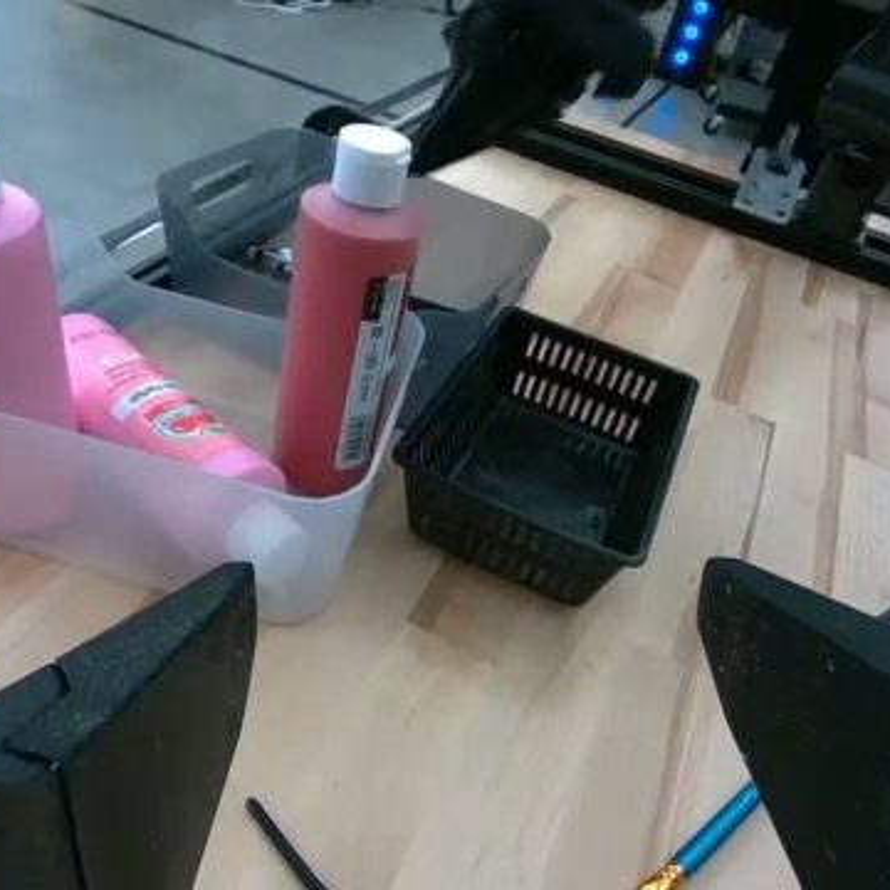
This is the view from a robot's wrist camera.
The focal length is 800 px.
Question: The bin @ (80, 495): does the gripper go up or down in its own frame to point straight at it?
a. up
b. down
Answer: b

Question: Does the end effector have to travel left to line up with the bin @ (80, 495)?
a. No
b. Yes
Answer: b

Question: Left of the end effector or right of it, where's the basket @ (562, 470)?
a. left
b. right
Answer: b

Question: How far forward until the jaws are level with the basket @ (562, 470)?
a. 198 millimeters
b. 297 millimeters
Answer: b

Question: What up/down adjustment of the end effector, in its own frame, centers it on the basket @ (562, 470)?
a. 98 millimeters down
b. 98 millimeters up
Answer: a

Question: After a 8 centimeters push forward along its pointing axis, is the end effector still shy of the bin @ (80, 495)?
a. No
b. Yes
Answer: b

